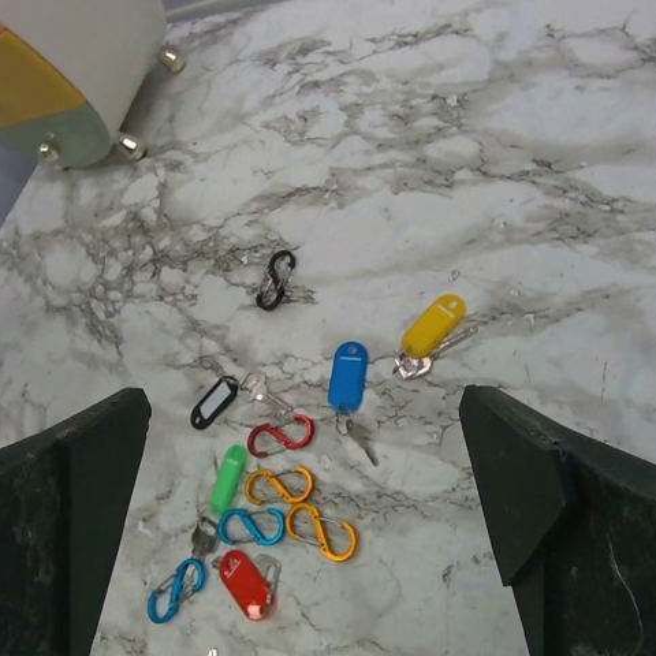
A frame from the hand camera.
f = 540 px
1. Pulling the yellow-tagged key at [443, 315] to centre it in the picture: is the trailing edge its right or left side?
right
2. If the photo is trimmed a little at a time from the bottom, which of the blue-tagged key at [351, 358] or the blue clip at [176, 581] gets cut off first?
the blue clip
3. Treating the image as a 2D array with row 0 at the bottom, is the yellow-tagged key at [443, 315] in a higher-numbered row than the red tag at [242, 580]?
yes
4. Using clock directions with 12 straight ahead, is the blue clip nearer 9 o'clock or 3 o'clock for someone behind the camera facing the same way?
9 o'clock
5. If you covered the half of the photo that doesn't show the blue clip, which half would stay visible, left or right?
left
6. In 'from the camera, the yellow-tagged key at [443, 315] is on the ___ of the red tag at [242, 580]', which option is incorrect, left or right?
left
